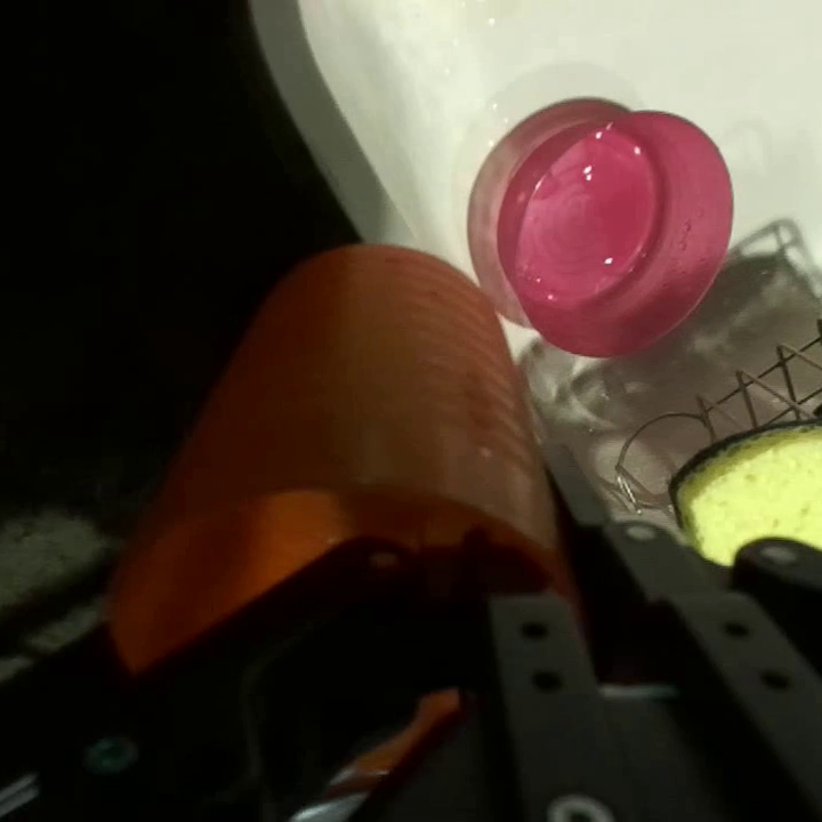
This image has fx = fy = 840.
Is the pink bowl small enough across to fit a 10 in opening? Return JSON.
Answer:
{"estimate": true}
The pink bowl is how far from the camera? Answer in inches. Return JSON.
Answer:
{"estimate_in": 17.1}
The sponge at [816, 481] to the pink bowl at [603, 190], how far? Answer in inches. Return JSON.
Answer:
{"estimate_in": 7.1}
